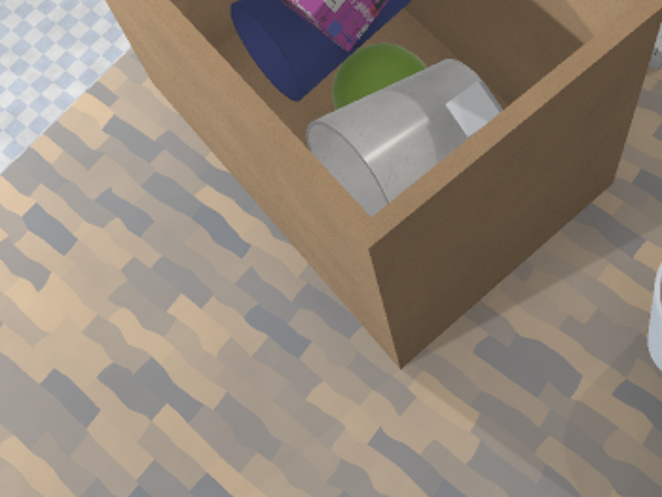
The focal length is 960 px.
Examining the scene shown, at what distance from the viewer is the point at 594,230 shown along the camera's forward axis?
0.66m

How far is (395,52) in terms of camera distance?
65.0 centimetres

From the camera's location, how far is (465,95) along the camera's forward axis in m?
0.56

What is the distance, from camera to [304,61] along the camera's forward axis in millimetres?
623

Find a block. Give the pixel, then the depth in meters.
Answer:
[475,109], 0.555 meters

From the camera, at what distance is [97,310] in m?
0.69

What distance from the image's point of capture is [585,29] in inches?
21.03

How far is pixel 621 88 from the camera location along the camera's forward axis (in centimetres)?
52.2

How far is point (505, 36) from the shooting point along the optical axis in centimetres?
62.8
